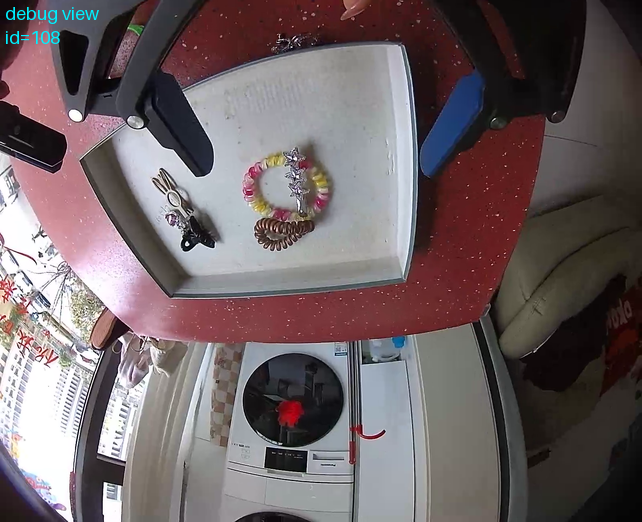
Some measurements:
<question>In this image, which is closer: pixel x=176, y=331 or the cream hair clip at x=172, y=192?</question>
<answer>the cream hair clip at x=172, y=192</answer>
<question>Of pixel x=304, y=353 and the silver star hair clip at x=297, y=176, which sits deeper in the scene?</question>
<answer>pixel x=304, y=353</answer>
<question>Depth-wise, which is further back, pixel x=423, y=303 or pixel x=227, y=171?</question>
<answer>pixel x=423, y=303</answer>
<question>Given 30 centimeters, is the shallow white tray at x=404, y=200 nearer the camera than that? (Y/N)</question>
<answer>Y</answer>
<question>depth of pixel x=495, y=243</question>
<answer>approximately 25 centimeters</answer>
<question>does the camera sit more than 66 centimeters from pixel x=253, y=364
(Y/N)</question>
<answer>Y</answer>
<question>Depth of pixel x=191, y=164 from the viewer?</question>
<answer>approximately 9 centimeters</answer>
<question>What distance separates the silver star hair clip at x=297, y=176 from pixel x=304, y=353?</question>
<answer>approximately 116 centimeters</answer>
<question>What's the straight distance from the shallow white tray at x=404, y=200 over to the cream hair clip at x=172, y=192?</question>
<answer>approximately 22 centimeters</answer>
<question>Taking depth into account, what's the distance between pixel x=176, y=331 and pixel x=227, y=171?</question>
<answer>approximately 39 centimeters</answer>
